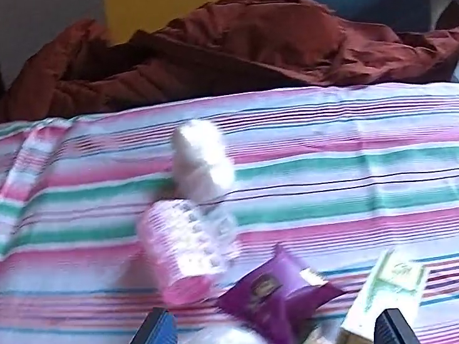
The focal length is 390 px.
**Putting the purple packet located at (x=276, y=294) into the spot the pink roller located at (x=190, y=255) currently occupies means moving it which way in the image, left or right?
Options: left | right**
left

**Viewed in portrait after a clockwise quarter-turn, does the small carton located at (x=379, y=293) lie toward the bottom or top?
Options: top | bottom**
bottom

